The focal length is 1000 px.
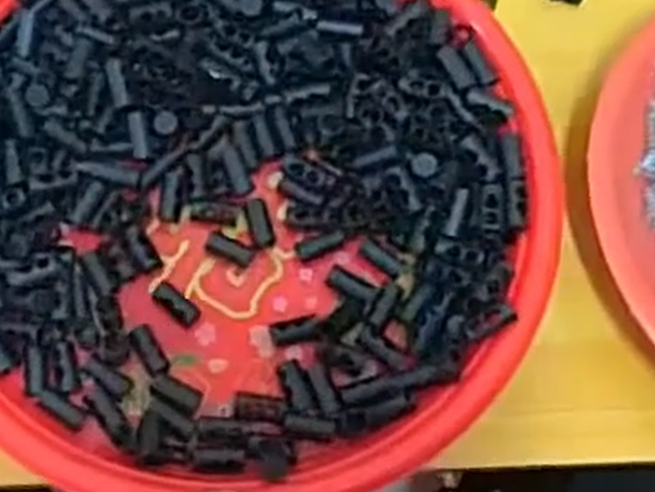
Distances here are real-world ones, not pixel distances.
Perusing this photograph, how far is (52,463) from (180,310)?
0.228 feet

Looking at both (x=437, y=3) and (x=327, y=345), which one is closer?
(x=327, y=345)

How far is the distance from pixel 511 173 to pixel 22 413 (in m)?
0.195

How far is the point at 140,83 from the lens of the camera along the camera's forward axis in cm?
37.6

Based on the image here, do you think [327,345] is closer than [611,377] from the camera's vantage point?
Yes

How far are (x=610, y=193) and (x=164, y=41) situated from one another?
0.579 ft

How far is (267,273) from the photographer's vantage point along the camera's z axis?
378 millimetres

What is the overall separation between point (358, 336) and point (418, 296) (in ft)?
0.092

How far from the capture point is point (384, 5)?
39.9cm

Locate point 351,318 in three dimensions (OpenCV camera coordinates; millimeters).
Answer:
(8, 27, 372)

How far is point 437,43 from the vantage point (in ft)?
1.283

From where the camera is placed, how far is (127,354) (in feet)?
1.170

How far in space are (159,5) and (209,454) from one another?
172mm

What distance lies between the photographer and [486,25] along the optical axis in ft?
1.301

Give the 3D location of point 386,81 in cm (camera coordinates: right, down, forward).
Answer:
(2.2, -6.3, 38.4)

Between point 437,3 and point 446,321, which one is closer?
point 446,321

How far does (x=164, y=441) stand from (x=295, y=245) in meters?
0.088

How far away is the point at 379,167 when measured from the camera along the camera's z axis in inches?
14.87

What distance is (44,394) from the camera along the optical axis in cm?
34.9

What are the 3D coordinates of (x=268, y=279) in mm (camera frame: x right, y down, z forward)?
(-22, 12, 377)

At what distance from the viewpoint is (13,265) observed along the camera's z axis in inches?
13.67
